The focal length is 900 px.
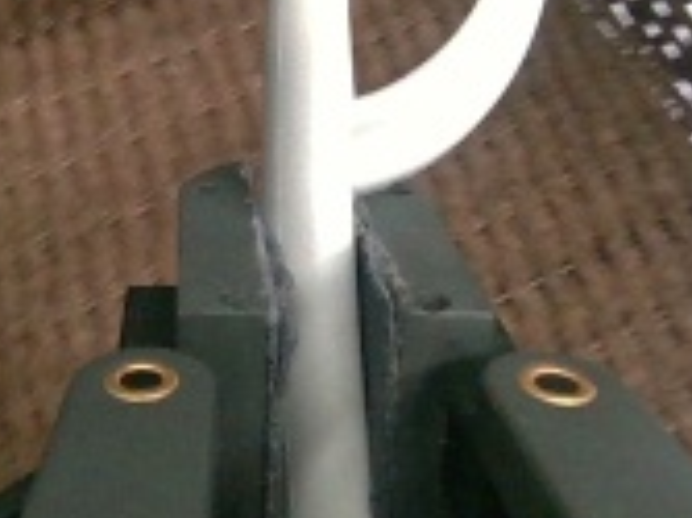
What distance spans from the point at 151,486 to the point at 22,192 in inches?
10.03

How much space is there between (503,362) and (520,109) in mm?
261

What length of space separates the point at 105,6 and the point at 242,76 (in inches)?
2.41

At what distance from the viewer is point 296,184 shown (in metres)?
0.100

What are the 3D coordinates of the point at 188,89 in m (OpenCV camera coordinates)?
(-0.057, -0.061, 0.315)

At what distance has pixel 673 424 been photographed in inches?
11.44

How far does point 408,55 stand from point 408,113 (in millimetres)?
223

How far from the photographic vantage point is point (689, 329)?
0.304 m

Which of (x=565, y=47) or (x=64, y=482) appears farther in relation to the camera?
(x=565, y=47)

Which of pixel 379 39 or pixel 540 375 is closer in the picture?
pixel 540 375

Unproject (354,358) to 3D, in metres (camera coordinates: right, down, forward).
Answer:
(0.000, 0.010, 0.093)

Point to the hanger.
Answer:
(312, 308)

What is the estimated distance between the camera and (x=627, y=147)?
1.069ft

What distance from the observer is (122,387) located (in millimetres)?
73

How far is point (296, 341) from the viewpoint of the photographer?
3.65 inches

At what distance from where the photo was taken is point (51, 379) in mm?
272

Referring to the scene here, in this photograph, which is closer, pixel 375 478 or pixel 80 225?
pixel 375 478

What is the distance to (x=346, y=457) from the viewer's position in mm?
90
